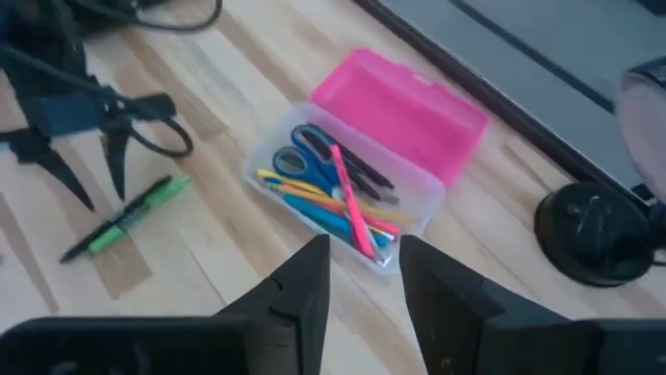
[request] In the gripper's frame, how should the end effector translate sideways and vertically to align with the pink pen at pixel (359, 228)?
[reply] 1.7 centimetres right and 11.8 centimetres down
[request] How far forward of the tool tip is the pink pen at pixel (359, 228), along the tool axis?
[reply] 24.3 centimetres
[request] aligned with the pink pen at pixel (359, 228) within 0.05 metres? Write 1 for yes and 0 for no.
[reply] 0
